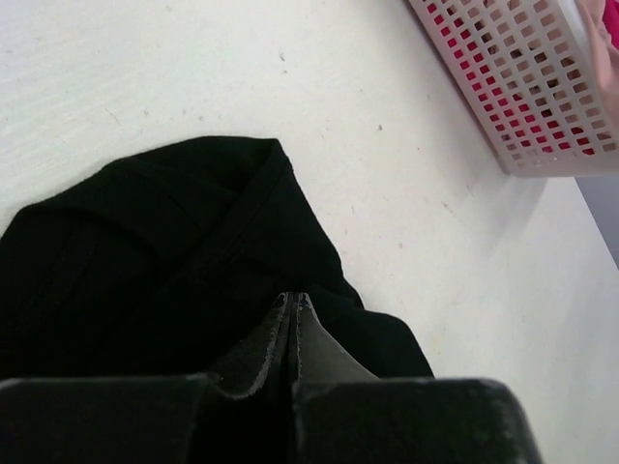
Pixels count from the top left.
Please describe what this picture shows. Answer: A dark gripper is positioned over a crumpled piece of black fabric on a white surface, with part of a pale, perforated plastic basket visible in the upper right corner.
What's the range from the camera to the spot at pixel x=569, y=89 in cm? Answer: It's about 26.8 cm away.
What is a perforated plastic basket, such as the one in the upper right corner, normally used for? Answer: Holding or storing items.
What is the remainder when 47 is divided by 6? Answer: The remainder is 5.
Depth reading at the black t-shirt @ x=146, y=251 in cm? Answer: 15.0 cm or so.
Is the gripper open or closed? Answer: It appears closed.
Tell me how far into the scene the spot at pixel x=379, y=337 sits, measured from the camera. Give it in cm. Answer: That's 19.5 cm.
